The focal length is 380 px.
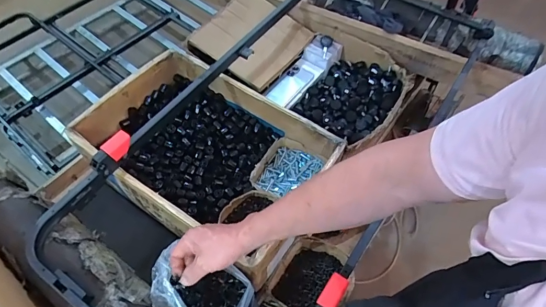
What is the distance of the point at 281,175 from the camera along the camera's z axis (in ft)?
3.00

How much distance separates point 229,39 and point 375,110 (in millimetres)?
473

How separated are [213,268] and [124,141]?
1.055 feet

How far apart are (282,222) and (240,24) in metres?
0.80

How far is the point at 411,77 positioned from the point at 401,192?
61.5cm

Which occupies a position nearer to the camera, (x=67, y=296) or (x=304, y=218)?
(x=304, y=218)

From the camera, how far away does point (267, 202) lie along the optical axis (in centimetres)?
85.2

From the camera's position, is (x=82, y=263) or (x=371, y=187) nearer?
(x=371, y=187)

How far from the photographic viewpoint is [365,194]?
0.47 meters

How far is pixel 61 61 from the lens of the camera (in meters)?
2.31

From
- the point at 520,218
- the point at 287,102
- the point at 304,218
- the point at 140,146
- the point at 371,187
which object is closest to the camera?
the point at 520,218

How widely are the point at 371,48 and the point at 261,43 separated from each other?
31.6 centimetres

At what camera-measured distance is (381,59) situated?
3.498ft

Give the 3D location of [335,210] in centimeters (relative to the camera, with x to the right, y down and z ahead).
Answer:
(8.3, 7.6, 50.1)

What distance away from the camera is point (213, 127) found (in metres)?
0.97

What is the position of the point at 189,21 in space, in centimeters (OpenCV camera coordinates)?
(-53.7, -85.0, 242.7)

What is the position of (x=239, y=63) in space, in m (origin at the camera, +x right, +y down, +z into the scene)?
(-0.095, -0.256, 1.074)

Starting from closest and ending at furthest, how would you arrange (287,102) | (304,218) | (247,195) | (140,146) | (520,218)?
(520,218), (304,218), (247,195), (140,146), (287,102)

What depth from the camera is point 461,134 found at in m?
0.37

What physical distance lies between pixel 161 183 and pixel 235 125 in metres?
0.24

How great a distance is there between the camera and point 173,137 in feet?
3.15

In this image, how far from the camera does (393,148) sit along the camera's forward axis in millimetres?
455

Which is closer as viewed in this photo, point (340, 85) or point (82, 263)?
point (82, 263)
